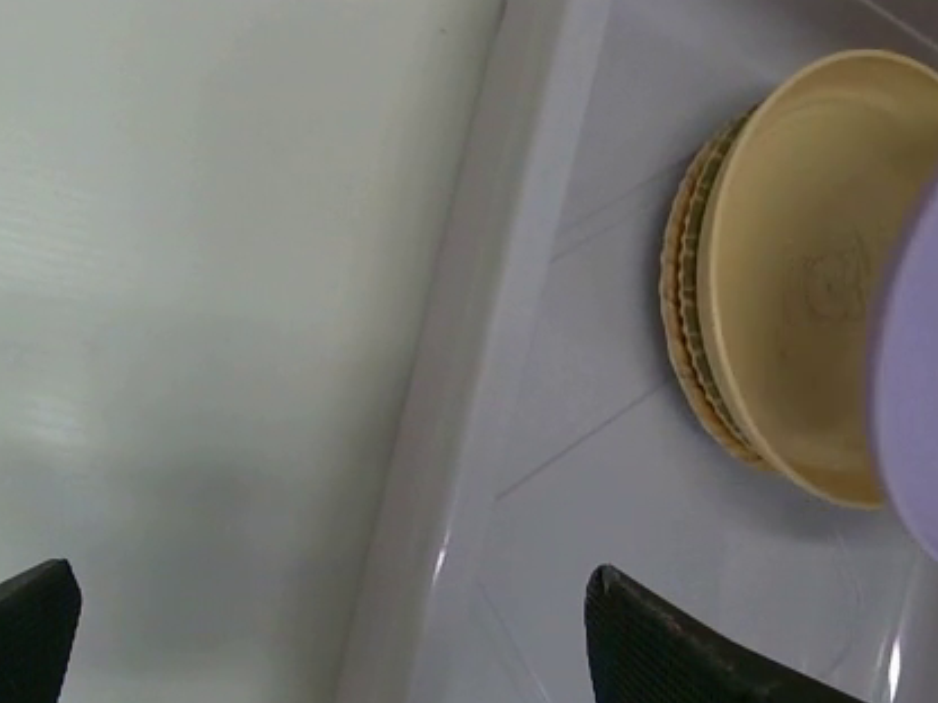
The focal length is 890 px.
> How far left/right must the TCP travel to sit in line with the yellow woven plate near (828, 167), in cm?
22.0 to the right
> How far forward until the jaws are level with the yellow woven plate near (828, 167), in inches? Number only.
11.4
